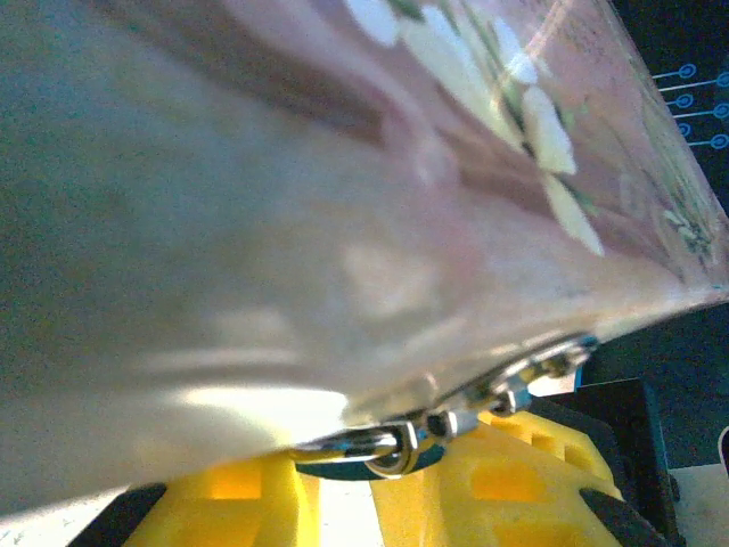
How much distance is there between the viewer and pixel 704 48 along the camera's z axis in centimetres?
54.8

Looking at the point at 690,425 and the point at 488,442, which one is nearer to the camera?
the point at 488,442

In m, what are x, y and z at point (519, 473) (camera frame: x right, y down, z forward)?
(0.023, 0.030, 0.066)

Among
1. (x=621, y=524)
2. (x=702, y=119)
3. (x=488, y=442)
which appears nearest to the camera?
(x=621, y=524)

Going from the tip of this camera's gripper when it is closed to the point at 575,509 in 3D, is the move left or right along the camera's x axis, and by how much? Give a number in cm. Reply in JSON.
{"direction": "right", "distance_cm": 2.6}

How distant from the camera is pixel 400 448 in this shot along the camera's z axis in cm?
6.6

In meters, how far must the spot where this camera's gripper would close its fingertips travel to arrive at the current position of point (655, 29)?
0.72

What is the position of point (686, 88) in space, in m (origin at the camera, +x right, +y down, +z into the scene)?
(0.411, -0.235, 0.560)

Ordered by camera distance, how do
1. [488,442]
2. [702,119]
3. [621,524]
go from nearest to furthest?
1. [621,524]
2. [488,442]
3. [702,119]

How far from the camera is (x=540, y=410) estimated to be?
0.416ft

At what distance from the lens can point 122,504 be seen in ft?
0.19

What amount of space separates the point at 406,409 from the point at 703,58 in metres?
0.70

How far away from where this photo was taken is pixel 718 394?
1.778 ft

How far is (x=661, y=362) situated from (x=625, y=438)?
53.8cm

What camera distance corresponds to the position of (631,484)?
0.438 feet

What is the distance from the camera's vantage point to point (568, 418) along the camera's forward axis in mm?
129

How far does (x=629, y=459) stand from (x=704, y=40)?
25.07 inches

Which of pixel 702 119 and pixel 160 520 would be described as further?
pixel 702 119

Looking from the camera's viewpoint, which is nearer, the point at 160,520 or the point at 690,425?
the point at 160,520

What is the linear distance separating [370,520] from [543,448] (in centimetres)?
19.4

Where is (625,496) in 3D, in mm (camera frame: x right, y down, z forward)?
(78, 66, 130)

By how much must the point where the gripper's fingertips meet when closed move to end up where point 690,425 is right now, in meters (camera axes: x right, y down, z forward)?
(0.416, 0.161, 0.468)

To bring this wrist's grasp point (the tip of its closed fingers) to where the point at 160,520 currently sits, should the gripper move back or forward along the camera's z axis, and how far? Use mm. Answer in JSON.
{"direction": "back", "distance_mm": 39}

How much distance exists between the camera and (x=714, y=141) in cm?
54.1

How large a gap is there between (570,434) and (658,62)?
0.65 meters

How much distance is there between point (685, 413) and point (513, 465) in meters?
0.65

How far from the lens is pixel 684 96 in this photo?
1.842 ft
